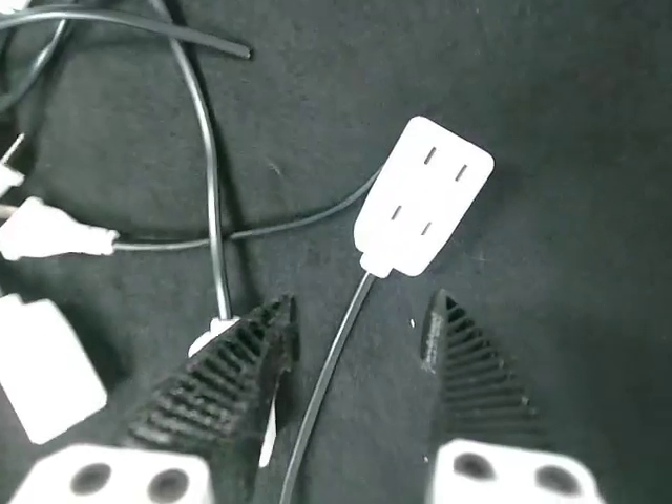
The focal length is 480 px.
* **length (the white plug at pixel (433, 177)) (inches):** 2.2
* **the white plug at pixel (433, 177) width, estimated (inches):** 1.2
